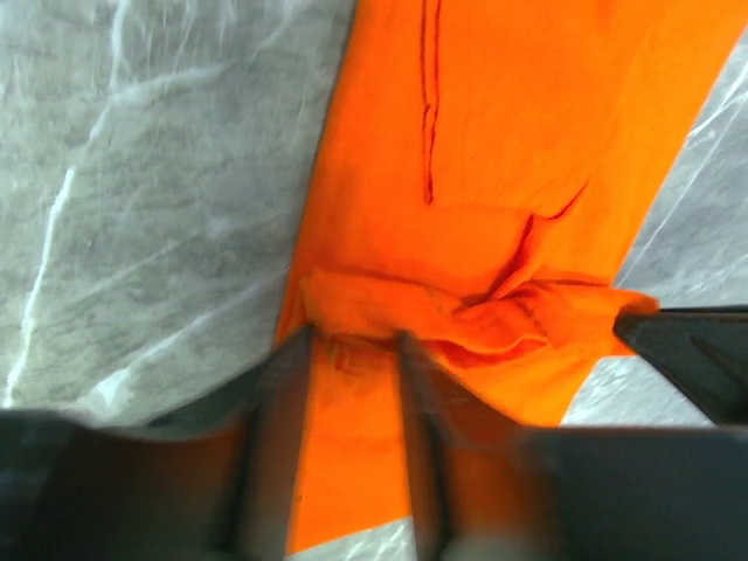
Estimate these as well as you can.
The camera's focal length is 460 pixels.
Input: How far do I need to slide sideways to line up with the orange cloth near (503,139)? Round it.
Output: 5 centimetres right
